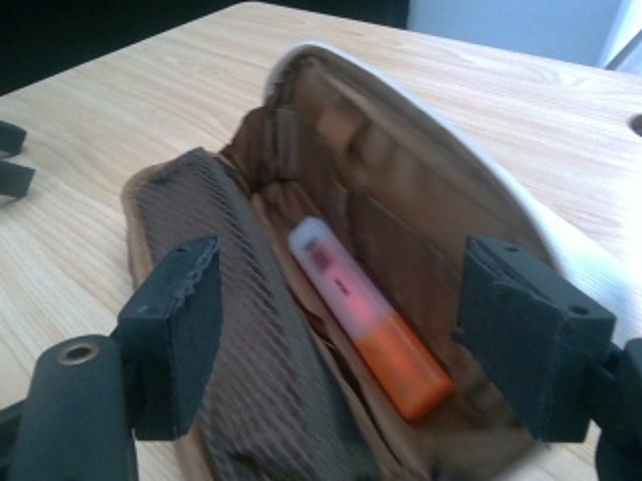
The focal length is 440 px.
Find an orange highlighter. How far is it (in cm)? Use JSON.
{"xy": [415, 381], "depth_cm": 17.6}
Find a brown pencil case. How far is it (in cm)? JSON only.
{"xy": [327, 155], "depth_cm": 22.2}
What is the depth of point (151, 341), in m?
0.068
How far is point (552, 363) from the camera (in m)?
0.070
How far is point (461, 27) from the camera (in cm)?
172.2
